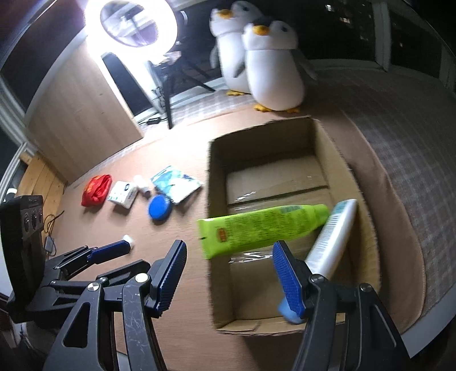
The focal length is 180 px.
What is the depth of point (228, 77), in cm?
36.7
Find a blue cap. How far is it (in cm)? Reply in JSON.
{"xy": [160, 206], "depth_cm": 30.7}
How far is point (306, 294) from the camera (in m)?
0.07
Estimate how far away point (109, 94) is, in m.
0.37
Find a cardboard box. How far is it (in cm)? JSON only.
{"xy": [271, 164], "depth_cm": 27.9}
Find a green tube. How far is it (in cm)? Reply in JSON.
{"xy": [252, 229], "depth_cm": 18.5}
